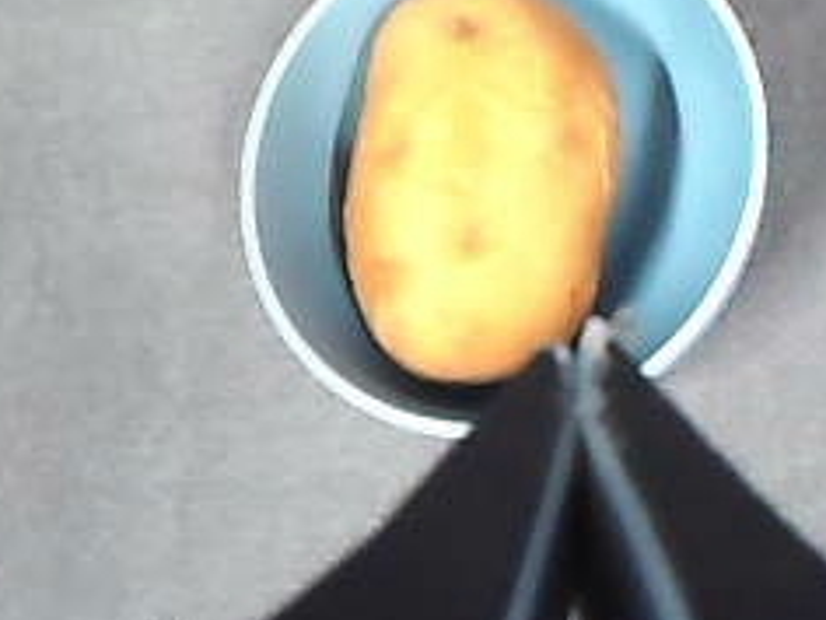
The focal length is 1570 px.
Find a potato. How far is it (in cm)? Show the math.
Pixel: (481, 180)
Opposite edges: (351, 156), (609, 205)
Apparent size = sqrt((609 - 351)**2 + (205 - 156)**2) = 263 px
Actual size ~ 5.7 cm
Distance = focal length * actual size / apparent size = 1570 * 5.7 / 263 = 34.0 cm
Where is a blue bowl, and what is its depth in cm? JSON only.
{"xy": [691, 99], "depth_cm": 37.1}
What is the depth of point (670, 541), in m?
0.095
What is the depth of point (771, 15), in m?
0.394
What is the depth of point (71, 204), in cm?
43.1
